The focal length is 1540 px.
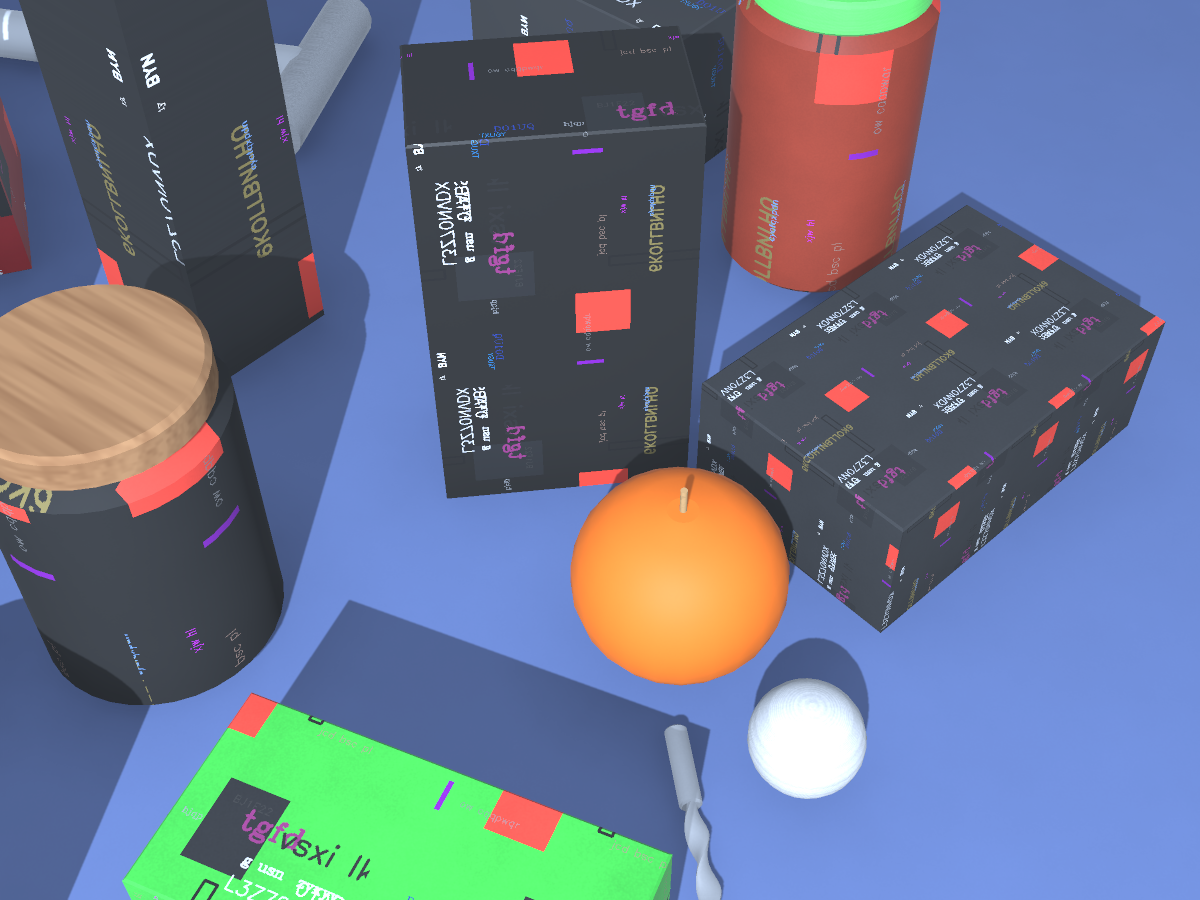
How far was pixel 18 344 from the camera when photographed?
488mm

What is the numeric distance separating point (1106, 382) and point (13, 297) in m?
0.47

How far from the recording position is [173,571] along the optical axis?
499mm

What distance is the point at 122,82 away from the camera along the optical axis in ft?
1.82

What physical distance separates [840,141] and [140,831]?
1.233ft

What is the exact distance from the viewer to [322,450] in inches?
24.98

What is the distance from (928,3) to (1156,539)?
22.9 cm

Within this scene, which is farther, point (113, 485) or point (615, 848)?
point (113, 485)

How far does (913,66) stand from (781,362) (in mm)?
138

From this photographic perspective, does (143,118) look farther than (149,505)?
Yes

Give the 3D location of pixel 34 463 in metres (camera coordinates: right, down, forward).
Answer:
(-0.168, 0.004, 0.456)

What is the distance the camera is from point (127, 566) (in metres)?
0.49

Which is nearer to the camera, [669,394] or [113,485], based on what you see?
[113,485]

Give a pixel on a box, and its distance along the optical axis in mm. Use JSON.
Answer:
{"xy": [926, 408], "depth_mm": 566}

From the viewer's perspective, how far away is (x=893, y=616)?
0.57 metres

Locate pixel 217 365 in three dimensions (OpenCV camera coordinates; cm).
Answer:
(-12.6, -2.8, 50.5)

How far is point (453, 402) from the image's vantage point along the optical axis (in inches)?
22.67

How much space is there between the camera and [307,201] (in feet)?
2.44
